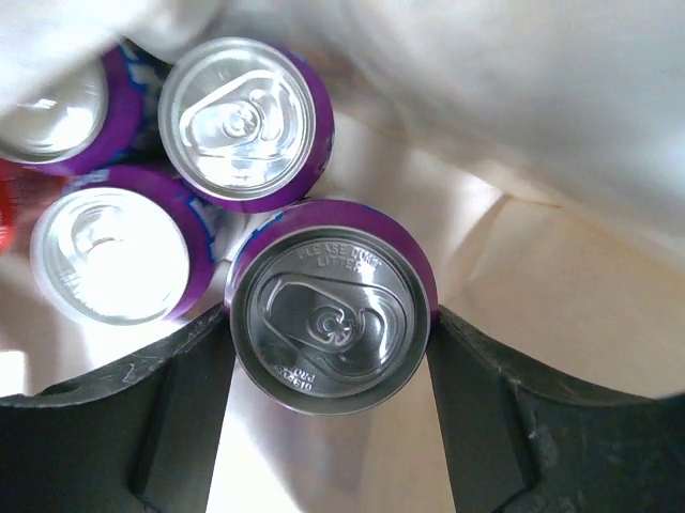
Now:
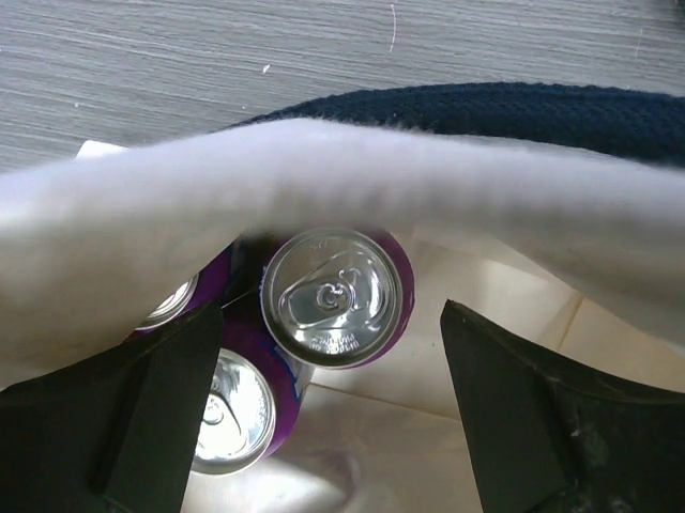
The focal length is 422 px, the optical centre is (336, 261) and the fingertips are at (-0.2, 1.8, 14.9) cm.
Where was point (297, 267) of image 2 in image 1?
[204, 86]
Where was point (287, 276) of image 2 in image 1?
[192, 92]
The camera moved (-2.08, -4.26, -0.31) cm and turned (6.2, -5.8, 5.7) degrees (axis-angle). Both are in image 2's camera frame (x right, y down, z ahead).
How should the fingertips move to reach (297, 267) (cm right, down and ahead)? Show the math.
Match in image 1: (204, 86)
Lens distortion: small
Without the rotation = (204, 86) rotated by (-6.2, 5.8, -5.7) degrees = (240, 152)
Shift in y = 152 - 267 = -115 px
Pixels from centre = 152 - 261 = -109 px
Depth = (focal length × move down - pixels from centre × move ahead) / shift = (422 × (-4.26) - (-109) × (-0.31)) / (-115) = (-1797.72 - 33.79) / (-115) = -1831.51 / (-115) = 15.9 cm
Right of the camera = (x - centre x) × depth / focal length = (297 - 336) × 15.9 / 422 = -1.5 cm
Down from the camera = (y - centre y) × depth / focal length = (267 - 261) × 15.9 / 422 = 0.2 cm
From the fingertips = (right, down, depth) - fingertips = (-1.5, 0.2, 15.9) - (-0.2, 1.8, 14.9) = (-1.3, -1.6, 1.0) cm
Between the fingers? no
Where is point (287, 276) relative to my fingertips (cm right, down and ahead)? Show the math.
Match in image 1: (192, 92)
Lens distortion: small
Without the rotation = (192, 92) rotated by (-6.2, 5.8, -5.7) degrees = (230, 159)
Shift in y = 159 - 276 = -117 px
Pixels from centre = 159 - 261 = -102 px
Depth = (focal length × move down - pixels from centre × move ahead) / shift = (422 × (-4.26) - (-102) × (-0.31)) / (-117) = (-1797.72 - 31.62) / (-117) = -1829.34 / (-117) = 15.6 cm
Right of the camera = (x - centre x) × depth / focal length = (287 - 336) × 15.6 / 422 = -1.8 cm
Down from the camera = (y - centre y) × depth / focal length = (276 - 261) × 15.6 / 422 = 0.6 cm
From the fingertips = (right, down, depth) - fingertips = (-1.8, 0.6, 15.6) - (-0.2, 1.8, 14.9) = (-1.6, -1.2, 0.7) cm
Between the fingers? maybe
